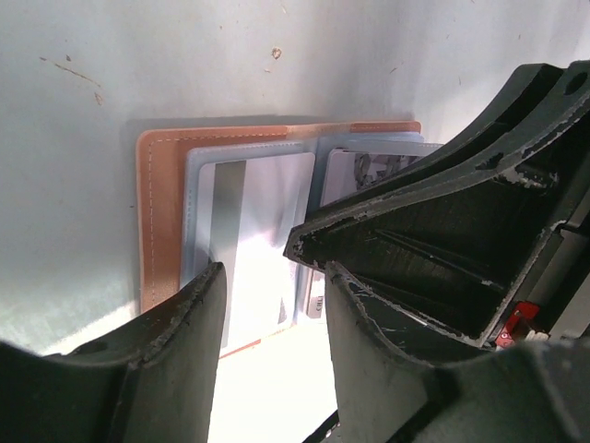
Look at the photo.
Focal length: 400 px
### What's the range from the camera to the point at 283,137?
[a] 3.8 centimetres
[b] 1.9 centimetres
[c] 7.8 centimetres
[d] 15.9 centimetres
[d]

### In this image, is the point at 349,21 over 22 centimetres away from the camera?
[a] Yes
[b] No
[b]

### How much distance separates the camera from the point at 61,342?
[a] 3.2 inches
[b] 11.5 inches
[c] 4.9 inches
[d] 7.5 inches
[c]

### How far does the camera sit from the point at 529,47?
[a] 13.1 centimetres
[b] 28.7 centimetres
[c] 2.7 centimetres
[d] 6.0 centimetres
[b]

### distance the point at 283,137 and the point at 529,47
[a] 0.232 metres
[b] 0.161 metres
[a]

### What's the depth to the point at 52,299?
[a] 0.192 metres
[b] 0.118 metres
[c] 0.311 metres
[b]

